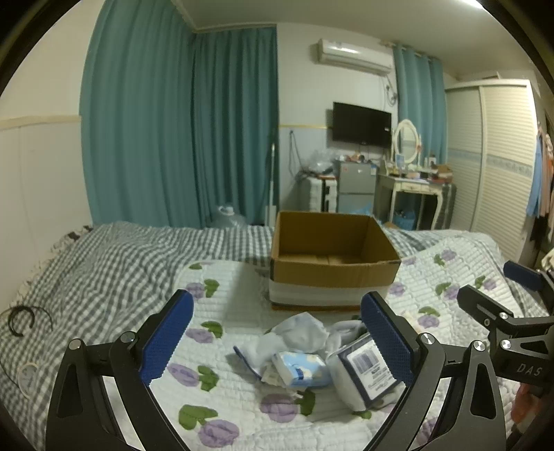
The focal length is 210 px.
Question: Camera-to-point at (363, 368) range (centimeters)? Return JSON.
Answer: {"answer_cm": 18.9}

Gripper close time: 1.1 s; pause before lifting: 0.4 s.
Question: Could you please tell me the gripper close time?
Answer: The gripper close time is 1.1 s.

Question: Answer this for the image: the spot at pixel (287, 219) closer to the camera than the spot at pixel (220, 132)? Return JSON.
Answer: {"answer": true}

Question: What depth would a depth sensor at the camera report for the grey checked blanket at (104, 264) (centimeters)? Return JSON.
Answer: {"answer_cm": 35.2}

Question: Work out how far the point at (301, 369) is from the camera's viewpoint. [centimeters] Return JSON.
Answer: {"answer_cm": 21.2}

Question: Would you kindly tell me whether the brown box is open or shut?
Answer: The brown box is open at the top.

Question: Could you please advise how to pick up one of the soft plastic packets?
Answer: Pinch it gently and lift slowly

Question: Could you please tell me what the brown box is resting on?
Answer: The bed

